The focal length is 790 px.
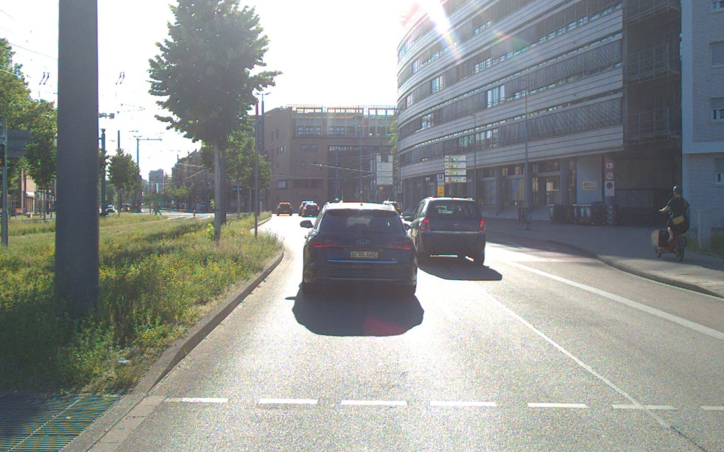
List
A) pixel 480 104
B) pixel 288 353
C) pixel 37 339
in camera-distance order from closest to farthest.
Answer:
pixel 37 339 < pixel 288 353 < pixel 480 104

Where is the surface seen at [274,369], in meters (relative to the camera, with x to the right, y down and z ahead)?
(-0.81, 1.27, 7.44)

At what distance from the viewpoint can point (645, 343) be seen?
9058 mm

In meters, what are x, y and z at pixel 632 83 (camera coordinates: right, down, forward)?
(16.02, -8.04, 45.87)

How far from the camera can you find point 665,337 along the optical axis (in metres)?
9.41

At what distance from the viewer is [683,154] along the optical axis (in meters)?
42.2

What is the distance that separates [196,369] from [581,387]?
139 inches

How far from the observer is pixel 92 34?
8650 mm

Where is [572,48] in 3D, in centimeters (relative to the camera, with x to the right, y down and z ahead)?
(1392, -1115, 5132)

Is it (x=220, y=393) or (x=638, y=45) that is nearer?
(x=220, y=393)

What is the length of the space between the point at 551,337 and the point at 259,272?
7.50 m

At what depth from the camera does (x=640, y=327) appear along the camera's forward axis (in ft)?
33.6

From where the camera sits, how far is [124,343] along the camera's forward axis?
809 cm

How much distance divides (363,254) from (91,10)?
488 cm

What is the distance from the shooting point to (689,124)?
41.3 metres

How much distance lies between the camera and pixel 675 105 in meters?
46.1

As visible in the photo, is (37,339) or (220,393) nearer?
(220,393)

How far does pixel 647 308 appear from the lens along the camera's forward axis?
39.5 feet

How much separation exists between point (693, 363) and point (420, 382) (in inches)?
116

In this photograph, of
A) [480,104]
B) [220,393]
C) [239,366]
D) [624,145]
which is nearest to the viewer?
[220,393]

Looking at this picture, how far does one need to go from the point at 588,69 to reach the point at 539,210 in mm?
12472

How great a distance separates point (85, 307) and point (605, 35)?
145 ft

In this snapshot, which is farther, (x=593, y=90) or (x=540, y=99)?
(x=540, y=99)
